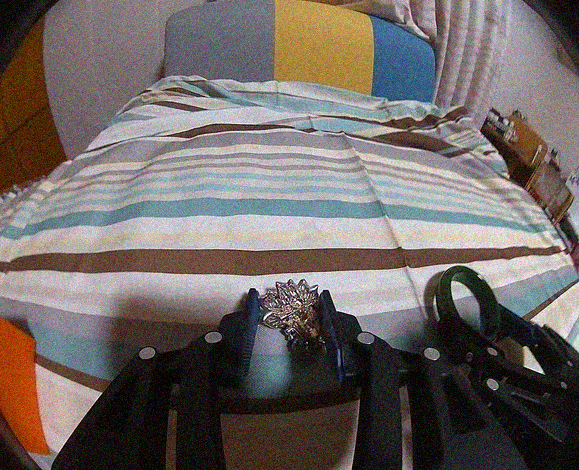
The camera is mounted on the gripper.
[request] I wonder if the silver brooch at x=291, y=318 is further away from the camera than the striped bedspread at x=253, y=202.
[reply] No.
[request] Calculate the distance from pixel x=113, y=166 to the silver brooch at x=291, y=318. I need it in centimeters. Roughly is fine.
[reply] Approximately 26 cm.
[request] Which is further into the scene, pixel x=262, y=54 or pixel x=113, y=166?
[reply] Pixel x=262, y=54 is further.
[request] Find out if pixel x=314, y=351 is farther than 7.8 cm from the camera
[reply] Yes.
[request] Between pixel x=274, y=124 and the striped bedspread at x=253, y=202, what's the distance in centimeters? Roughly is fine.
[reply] Around 20 cm, point to point.
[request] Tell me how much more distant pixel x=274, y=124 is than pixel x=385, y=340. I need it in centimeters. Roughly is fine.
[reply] 19 cm.
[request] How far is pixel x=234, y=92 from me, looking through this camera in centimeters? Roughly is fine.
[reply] Approximately 55 cm.
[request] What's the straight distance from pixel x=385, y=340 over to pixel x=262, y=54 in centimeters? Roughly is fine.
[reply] It comes to 80 cm.
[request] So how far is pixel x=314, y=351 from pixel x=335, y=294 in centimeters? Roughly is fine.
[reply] That's roughly 4 cm.
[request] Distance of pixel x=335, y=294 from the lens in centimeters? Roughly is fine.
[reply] 13 cm.
